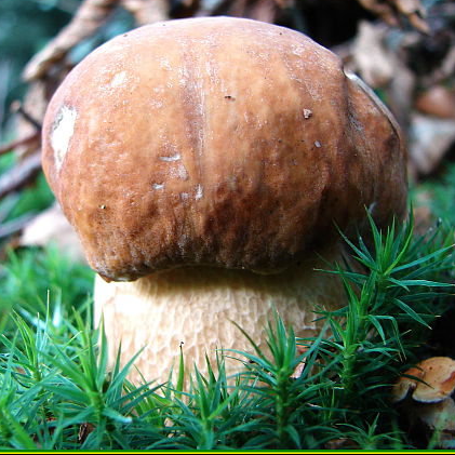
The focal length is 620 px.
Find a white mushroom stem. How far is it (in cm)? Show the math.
Location: (211, 311)
Opposite edges: (96, 324), (343, 290)
Size in pixels = √((343 − 96)² + (324 − 290)²) = 249 px
Physical size ≈ 5.5 cm
Depth = focal length × physical size / size in pixels = 620 × 5.5 / 249 = 13.7 cm
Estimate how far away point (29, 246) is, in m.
0.237
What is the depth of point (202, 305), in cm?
13.8
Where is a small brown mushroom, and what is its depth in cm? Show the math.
Location: (433, 399)
Opposite edges: (419, 362), (453, 447)
Size in pixels = √((453 − 419)² + (447 − 362)²) = 92 px
Physical size ≈ 1.9 cm
Depth = focal length × physical size / size in pixels = 620 × 1.9 / 92 = 12.8 cm
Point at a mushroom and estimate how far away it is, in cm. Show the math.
Location: (217, 183)
Opposite edges: (97, 319), (328, 50)
Size in pixels = √((328 − 97)² + (319 − 50)²) = 355 px
Physical size ≈ 7.3 cm
Depth = focal length × physical size / size in pixels = 620 × 7.3 / 355 = 12.7 cm
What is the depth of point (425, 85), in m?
0.272
